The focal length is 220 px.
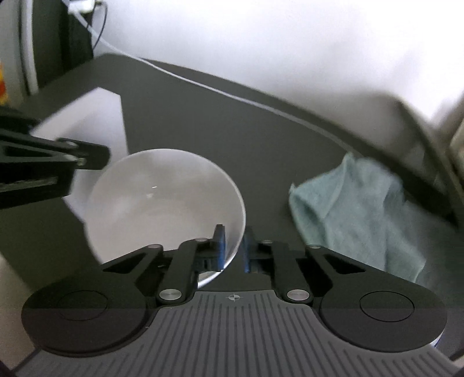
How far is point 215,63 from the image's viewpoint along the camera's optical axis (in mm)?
393

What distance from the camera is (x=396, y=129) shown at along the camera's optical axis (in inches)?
14.41

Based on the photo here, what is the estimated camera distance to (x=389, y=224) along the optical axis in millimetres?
217

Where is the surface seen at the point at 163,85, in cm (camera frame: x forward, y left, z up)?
(34.6, 13.4, 18.3)

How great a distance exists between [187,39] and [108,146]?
0.356 m

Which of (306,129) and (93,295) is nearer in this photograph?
(93,295)

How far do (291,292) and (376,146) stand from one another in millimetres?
483

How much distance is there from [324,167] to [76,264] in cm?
33.2

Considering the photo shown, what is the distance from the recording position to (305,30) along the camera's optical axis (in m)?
0.301

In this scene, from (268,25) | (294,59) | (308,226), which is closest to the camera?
(308,226)

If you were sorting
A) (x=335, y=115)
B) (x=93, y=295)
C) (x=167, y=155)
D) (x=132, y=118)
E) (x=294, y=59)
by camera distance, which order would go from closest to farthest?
(x=93, y=295) → (x=167, y=155) → (x=132, y=118) → (x=294, y=59) → (x=335, y=115)

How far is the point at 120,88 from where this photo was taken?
0.315 m

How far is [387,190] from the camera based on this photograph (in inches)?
9.96

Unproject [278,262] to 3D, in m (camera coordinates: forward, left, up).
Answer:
(0.077, -0.016, -0.028)

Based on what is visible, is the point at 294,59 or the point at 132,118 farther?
the point at 294,59

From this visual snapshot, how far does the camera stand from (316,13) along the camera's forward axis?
0.273 m

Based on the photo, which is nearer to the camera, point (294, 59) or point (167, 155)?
point (167, 155)

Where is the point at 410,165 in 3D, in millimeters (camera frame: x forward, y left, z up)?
(407, -434, 52)

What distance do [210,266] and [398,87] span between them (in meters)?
0.464

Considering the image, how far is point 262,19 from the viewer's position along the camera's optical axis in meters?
0.309

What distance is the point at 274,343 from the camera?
4.0 cm

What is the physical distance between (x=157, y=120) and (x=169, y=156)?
15.8cm

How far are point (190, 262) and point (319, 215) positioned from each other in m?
0.181
